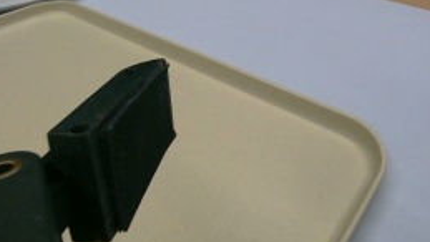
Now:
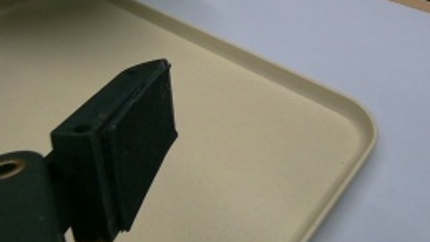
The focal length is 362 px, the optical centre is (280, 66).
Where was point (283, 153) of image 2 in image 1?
[280, 187]
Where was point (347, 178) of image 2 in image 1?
[355, 216]
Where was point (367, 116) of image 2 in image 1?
[373, 137]
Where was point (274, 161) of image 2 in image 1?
[271, 197]
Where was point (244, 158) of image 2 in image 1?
[237, 196]
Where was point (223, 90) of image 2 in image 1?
[212, 115]
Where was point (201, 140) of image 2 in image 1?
[189, 176]
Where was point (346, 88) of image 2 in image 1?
[348, 103]
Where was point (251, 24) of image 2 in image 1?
[243, 36]
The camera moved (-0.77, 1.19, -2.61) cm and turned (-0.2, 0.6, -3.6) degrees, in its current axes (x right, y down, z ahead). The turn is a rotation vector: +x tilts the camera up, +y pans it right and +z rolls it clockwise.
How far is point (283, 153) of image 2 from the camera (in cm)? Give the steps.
Same point in image 1: (280, 187)
Lens distortion: small
With the camera's turn undone = (280, 187) rotated by (0.2, -0.6, 3.6) degrees = (269, 185)
Shift in y = 185 − 153 = 32 px
Pixels from centre = 185 − 66 = 119 px
Depth = (focal length × move down − pixels from centre × move ahead) ÷ shift = (362 × 1.19 − 119 × (-2.61)) ÷ 32 = (430.78 − (-310.59)) ÷ 32 = 741.37 ÷ 32 = 23.2 cm
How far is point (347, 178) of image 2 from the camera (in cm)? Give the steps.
Same point in image 1: (355, 216)
Lens distortion: small
With the camera's turn undone = (355, 216) rotated by (0.2, -0.6, 3.6) degrees = (341, 219)
Shift in y = 219 − 178 = 41 px
Pixels from centre = 219 − 66 = 153 px
Depth = (focal length × move down − pixels from centre × move ahead) ÷ shift = (362 × 1.19 − 153 × (-2.61)) ÷ 41 = (430.78 − (-399.33)) ÷ 41 = 830.11 ÷ 41 = 20.2 cm
